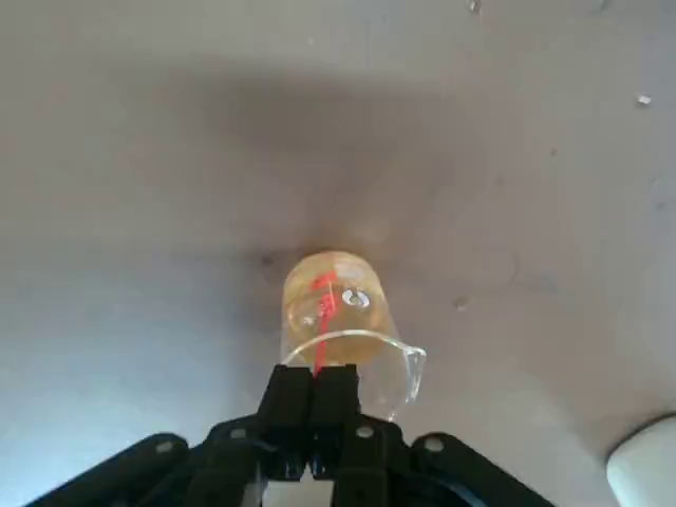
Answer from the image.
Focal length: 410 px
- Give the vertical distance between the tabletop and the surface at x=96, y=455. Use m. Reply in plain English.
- Measured up from the tabletop, the surface at x=96, y=455 is at 0.000 meters.
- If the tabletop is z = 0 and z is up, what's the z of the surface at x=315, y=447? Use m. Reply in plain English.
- Measured up from the tabletop, the surface at x=315, y=447 is at 0.176 meters.
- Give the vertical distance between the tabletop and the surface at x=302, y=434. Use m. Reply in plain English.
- Relative to the tabletop, the height of the surface at x=302, y=434 is 0.175 meters.
